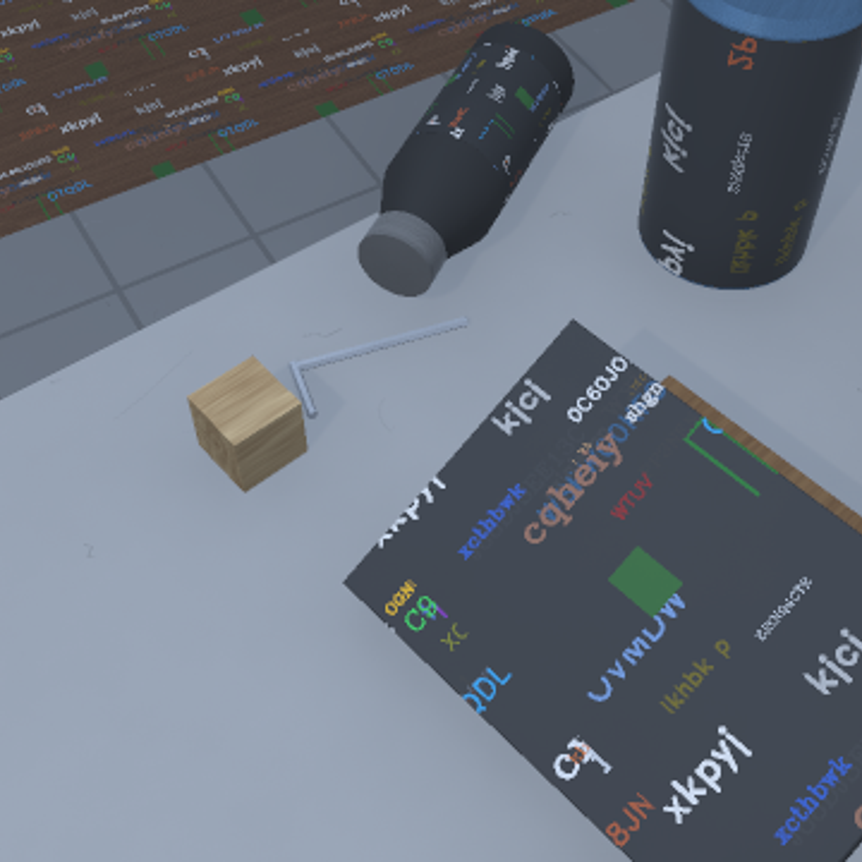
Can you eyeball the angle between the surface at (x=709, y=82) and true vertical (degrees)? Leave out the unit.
0
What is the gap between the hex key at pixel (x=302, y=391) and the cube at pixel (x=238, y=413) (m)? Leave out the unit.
0.008
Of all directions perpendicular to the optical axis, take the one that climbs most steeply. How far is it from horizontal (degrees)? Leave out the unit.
37
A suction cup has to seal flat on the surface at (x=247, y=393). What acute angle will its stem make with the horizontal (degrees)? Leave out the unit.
90
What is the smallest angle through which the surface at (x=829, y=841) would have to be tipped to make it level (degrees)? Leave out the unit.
25
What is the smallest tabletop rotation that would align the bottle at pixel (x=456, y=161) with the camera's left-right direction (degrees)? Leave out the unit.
65
